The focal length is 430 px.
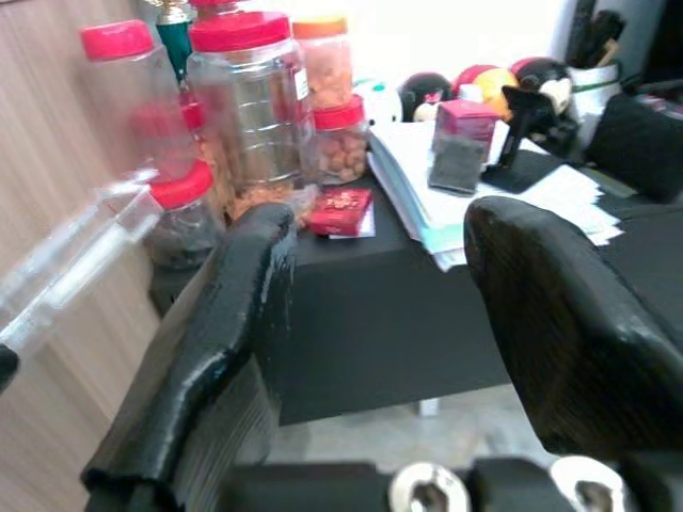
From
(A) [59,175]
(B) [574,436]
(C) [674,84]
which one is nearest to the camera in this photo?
(B) [574,436]

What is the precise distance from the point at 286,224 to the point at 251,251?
0.016 metres

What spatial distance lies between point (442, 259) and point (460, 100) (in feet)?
0.814

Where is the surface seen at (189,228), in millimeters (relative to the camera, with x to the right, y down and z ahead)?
(-177, -25, 521)

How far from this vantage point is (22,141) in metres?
0.345

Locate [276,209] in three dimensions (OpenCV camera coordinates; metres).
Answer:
(-0.012, -0.008, 0.085)

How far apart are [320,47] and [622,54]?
24.96 inches

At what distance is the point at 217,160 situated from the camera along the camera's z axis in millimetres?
563

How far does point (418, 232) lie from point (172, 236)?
297 millimetres

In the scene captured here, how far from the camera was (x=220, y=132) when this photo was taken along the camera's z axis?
534 millimetres

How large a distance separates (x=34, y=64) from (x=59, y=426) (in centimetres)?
30.7

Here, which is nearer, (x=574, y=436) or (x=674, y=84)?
(x=574, y=436)

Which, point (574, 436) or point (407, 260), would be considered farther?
point (407, 260)

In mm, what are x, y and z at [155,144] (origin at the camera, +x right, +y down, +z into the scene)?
(-204, -118, 486)

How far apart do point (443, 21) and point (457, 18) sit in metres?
0.026

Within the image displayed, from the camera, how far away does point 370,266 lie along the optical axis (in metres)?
0.549

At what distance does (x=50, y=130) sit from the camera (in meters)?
0.383

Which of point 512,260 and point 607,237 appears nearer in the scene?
point 512,260

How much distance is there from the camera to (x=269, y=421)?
68 millimetres

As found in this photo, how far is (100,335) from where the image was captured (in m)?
0.409

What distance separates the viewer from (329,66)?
23.74 inches

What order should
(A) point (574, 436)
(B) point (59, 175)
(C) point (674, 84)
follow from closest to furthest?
1. (A) point (574, 436)
2. (B) point (59, 175)
3. (C) point (674, 84)

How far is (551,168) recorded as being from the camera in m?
0.558
